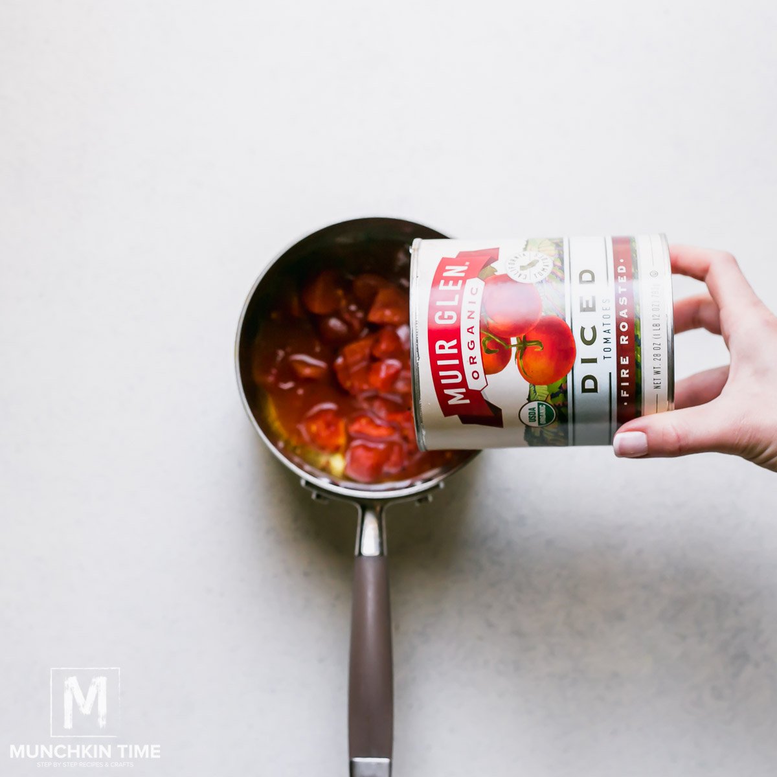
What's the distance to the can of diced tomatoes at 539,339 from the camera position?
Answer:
53.4 centimeters
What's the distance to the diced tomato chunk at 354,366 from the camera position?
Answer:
65.2 centimeters
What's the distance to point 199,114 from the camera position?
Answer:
69.9 centimeters
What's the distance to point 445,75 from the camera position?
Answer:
69.5 centimeters
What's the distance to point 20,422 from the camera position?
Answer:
69.3 centimeters
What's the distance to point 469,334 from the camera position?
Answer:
53.8 centimeters
